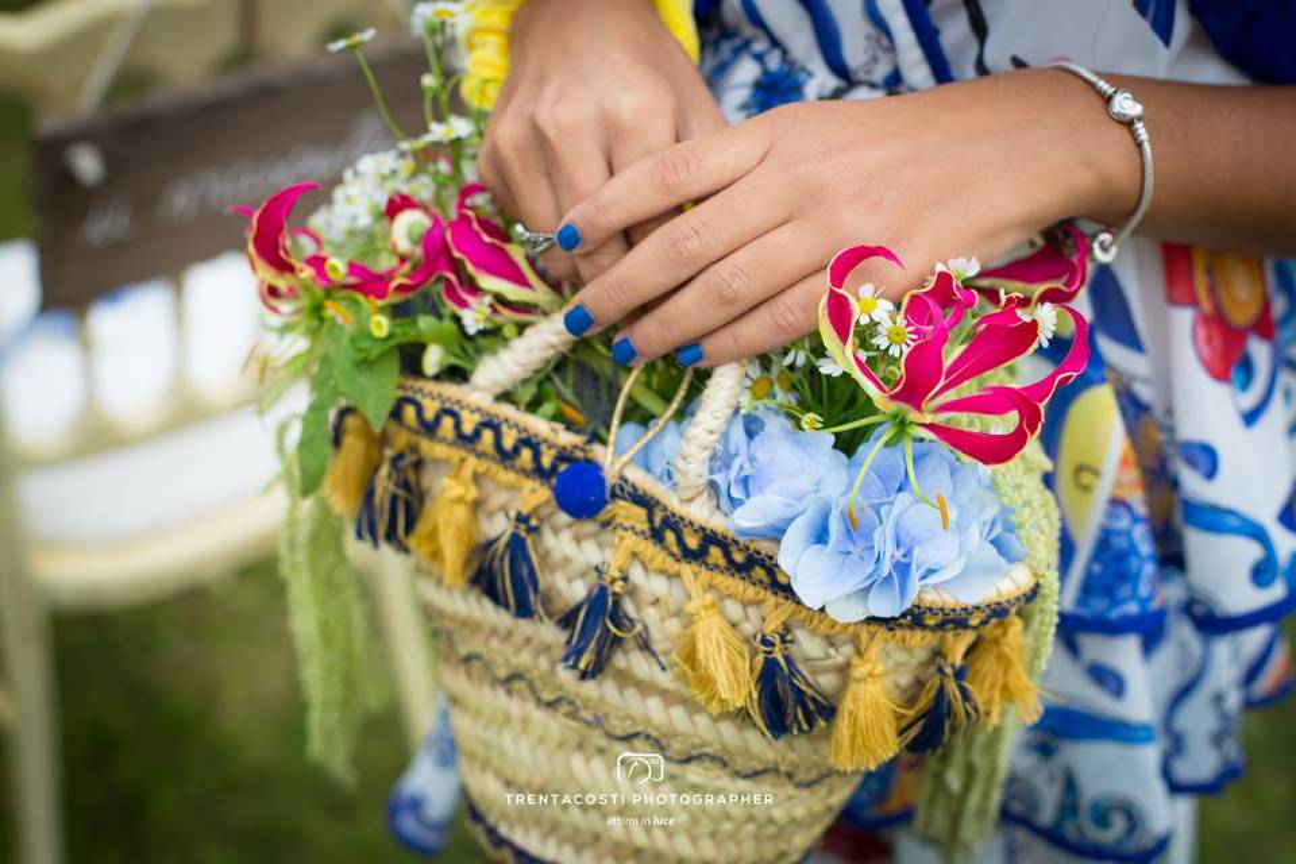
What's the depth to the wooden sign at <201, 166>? 98.2 cm
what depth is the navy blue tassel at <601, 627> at 53.3 cm
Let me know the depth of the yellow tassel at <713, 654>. 51.4 cm
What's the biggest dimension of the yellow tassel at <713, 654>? 4.4 cm
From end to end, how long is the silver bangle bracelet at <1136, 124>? 5.7 cm
